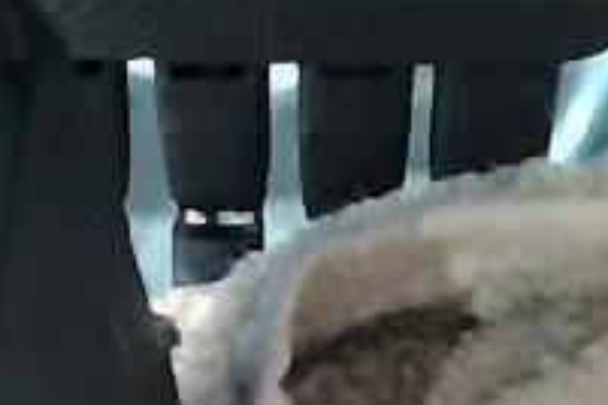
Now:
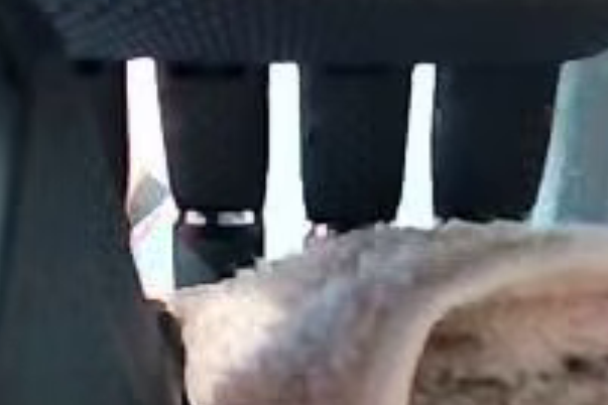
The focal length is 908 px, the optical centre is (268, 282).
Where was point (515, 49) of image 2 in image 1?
on the gripper
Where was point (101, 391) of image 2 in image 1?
on the gripper
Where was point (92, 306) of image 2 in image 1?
on the gripper
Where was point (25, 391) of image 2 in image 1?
on the gripper
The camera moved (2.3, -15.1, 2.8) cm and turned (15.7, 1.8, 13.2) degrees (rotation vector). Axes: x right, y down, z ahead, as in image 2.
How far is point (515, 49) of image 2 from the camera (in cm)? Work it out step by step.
Same point in image 1: it moves with the camera, so can't triangulate
Depth: about 8.1 cm
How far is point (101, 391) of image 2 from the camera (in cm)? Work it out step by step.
Same point in image 1: it moves with the camera, so can't triangulate
Depth: about 6.5 cm
